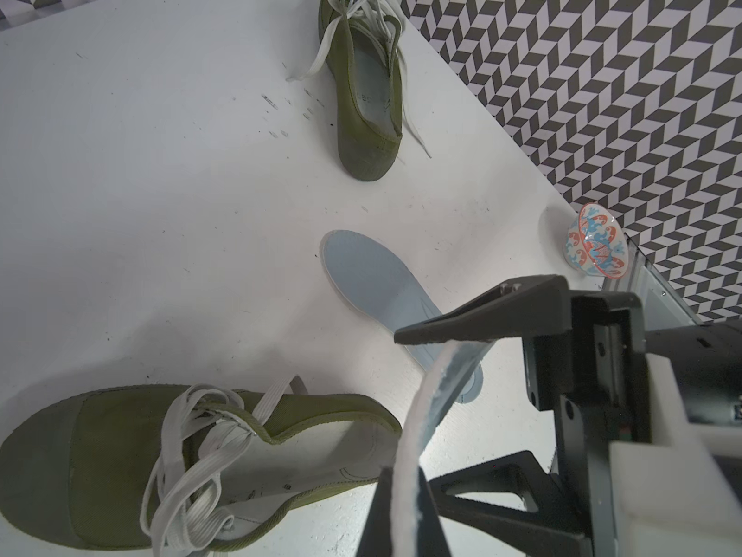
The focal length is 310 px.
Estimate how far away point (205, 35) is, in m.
0.359
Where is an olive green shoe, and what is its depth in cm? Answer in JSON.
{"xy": [175, 467], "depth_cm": 16.1}
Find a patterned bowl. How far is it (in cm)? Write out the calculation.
Location: (601, 250)
Edge pixels: (593, 276), (601, 206)
Apparent span = √((601 − 593)² + (276 − 206)²) = 70 px
Physical span ≈ 11.7 cm
Distance = focal length × physical span / apparent span = 310 × 11.7 / 70 = 51.8 cm
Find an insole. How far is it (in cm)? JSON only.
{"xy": [375, 283], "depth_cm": 35.5}
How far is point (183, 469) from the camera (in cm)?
16.5
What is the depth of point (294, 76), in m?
0.393
